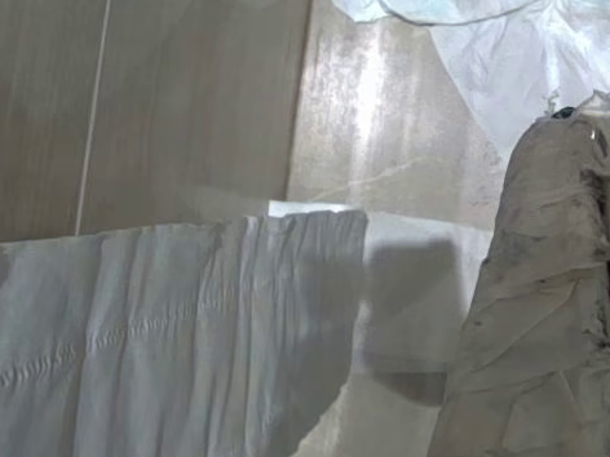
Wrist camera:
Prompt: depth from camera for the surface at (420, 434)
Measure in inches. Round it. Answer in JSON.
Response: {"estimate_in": 25}

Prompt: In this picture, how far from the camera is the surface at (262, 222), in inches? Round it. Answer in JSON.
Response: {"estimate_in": 13}

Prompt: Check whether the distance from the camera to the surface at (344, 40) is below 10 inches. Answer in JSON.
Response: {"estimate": false}

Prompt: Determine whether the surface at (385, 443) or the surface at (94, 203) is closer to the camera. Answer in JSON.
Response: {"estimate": "surface at (94, 203)"}

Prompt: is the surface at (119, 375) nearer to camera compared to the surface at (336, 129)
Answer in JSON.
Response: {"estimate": true}

